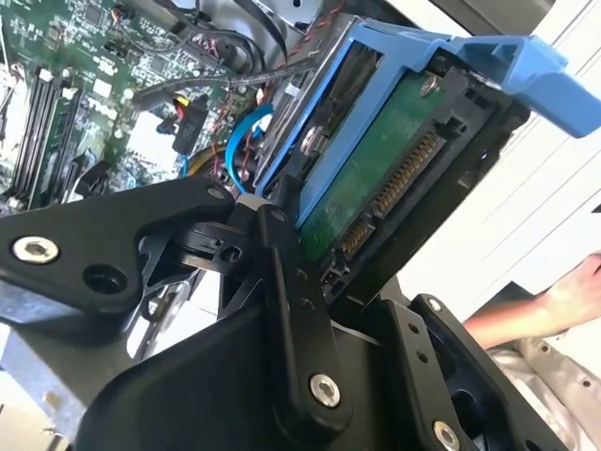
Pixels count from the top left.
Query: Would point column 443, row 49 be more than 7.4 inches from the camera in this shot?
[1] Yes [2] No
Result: 2
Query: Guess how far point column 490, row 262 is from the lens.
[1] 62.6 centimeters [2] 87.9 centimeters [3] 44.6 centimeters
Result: 3
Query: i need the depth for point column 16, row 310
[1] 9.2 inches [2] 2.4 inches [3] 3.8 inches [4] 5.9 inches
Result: 2
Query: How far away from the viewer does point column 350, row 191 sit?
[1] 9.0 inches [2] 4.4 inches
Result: 2
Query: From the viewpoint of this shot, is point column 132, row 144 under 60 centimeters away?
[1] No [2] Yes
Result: 2
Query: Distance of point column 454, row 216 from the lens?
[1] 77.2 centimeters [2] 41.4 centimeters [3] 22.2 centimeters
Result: 2
